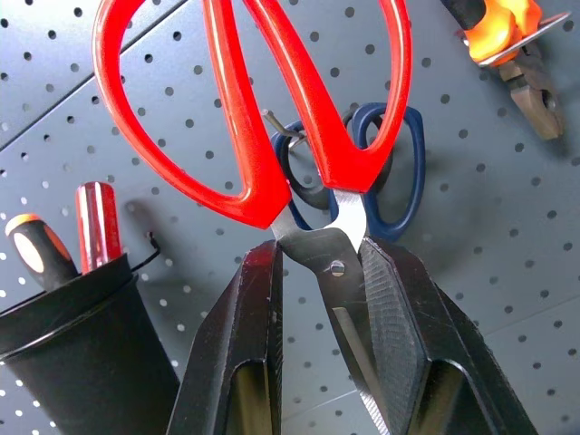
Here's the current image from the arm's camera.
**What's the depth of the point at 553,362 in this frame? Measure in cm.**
26.5 cm

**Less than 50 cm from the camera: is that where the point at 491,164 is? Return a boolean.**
true

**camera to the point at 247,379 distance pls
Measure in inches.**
2.4 in

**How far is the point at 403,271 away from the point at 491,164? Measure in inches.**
7.8 in

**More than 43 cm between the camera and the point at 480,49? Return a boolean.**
false

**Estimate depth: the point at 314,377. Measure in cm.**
29.8 cm

